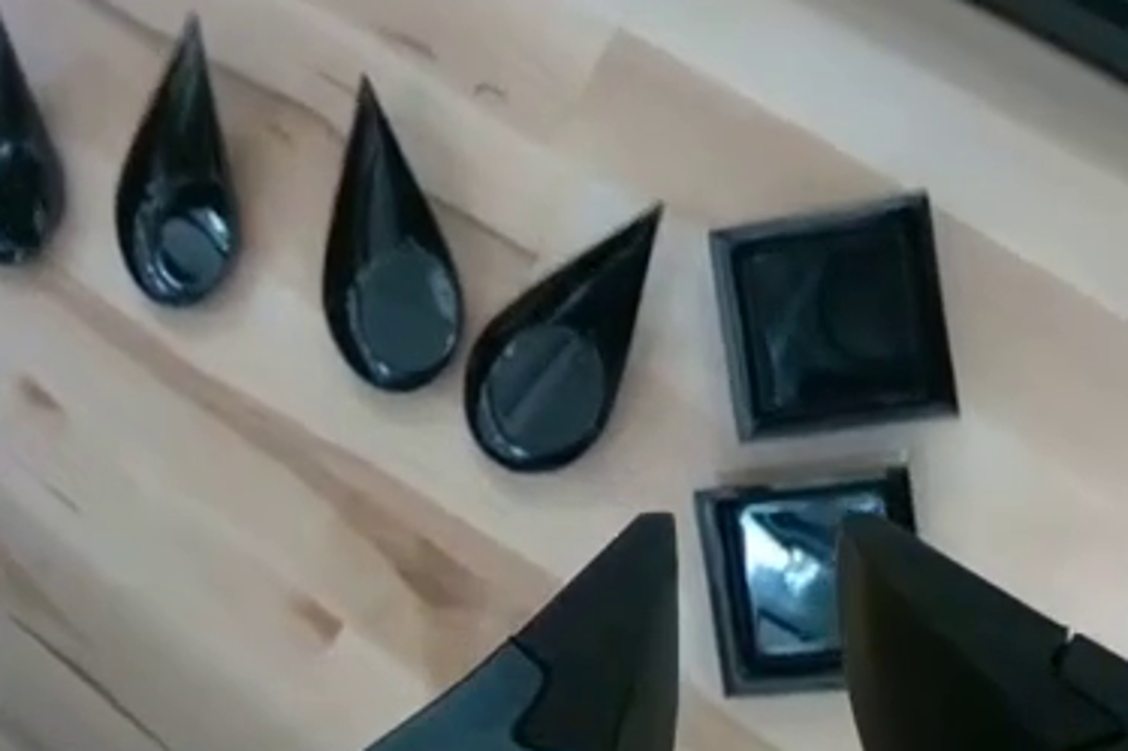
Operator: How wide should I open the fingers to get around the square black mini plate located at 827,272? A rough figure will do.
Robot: 6 cm.
